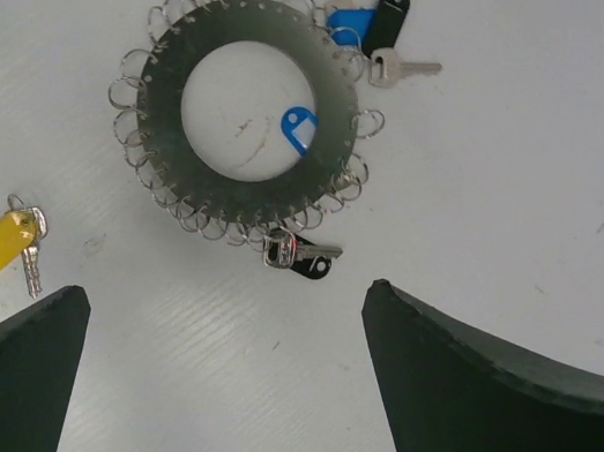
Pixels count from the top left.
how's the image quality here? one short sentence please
it's a bit soft and low-res, with dull but even lighting.
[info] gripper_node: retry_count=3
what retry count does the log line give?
3 retries
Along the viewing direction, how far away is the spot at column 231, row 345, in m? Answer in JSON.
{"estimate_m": 0.316}
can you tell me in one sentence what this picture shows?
a wrist camera view of a pale, scuffed surface with a dark flat ring edged with small metal loops, plus some keys and colored tags around it and two dark gripper fingers at the bottom.
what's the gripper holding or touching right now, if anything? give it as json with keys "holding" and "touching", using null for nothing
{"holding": null, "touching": null}
